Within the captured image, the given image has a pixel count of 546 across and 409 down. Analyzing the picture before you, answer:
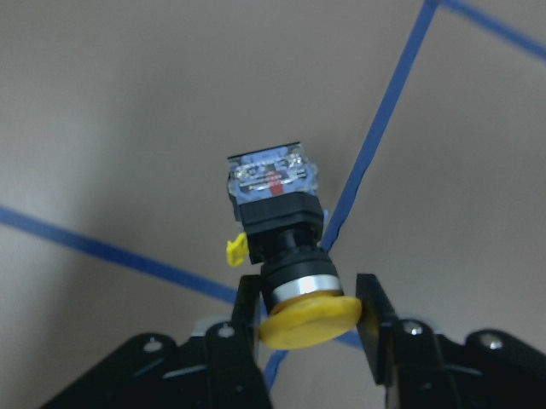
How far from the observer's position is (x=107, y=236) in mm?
248

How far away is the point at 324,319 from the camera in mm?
138

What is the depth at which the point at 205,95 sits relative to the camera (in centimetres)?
26.1

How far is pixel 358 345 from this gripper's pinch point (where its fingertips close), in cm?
12.8

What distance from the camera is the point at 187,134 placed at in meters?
0.258

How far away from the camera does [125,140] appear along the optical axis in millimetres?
253

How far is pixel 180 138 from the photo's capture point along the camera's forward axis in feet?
0.844

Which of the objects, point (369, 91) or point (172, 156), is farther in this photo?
point (369, 91)

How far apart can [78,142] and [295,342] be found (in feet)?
0.616

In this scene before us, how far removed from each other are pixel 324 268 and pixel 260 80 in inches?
6.40

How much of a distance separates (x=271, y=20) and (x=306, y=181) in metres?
0.157

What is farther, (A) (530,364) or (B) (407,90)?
(B) (407,90)

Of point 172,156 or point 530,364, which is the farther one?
point 172,156

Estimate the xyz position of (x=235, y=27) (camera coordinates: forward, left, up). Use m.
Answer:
(0.268, 0.030, 0.118)

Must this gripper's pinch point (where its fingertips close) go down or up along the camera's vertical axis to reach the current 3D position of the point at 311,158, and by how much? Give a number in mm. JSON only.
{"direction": "up", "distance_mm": 69}

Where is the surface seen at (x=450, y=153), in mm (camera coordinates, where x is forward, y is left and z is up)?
(283, -121, 35)

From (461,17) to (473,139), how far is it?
0.297ft

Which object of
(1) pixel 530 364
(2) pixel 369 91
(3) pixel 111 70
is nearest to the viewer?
(1) pixel 530 364

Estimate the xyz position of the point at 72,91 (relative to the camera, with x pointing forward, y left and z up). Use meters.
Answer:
(0.250, 0.131, 0.070)

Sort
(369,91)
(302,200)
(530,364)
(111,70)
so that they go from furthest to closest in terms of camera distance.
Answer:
1. (369,91)
2. (111,70)
3. (302,200)
4. (530,364)

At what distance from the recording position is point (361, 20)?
0.281 meters

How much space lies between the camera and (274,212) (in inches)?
6.13

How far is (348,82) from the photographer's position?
0.276 m

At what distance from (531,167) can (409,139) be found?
9.7 centimetres

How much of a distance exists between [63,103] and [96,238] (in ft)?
0.285

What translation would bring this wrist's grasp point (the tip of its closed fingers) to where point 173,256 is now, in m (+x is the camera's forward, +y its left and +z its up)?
(0.093, 0.079, 0.005)

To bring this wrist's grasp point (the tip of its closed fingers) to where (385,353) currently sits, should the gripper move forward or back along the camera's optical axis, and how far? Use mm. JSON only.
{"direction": "back", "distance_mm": 42}
